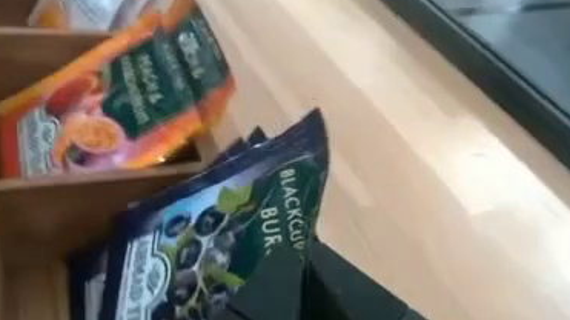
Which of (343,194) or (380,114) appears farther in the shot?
(380,114)

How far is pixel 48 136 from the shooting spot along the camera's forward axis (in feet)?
0.58

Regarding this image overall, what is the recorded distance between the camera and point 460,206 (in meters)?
0.25

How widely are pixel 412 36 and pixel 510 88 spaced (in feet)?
0.28

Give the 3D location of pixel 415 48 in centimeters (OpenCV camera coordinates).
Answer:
(9.4, -8.0, 37.7)

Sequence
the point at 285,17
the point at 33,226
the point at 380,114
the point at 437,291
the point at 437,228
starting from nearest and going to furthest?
the point at 33,226
the point at 437,291
the point at 437,228
the point at 380,114
the point at 285,17

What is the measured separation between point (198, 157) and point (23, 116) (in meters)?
0.08

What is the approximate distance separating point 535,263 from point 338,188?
96 mm

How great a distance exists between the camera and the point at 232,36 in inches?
12.45

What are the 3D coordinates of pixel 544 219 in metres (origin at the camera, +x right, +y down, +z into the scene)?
(0.133, 0.031, 0.264)

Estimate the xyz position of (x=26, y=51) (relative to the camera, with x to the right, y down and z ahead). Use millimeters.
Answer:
(-104, -44, 196)

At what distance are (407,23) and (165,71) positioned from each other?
0.883ft

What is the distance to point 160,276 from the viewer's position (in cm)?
13.6

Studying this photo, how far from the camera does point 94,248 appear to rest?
16.1 centimetres

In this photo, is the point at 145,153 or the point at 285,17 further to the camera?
the point at 285,17

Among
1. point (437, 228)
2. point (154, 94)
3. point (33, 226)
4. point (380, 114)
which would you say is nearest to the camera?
point (33, 226)

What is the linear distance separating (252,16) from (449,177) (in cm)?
16.9

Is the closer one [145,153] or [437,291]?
[145,153]

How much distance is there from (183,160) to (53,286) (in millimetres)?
61

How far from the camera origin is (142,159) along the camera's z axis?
163 mm

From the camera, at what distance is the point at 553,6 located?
286.2 cm

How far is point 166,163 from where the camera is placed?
0.533 feet

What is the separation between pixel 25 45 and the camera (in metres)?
0.19
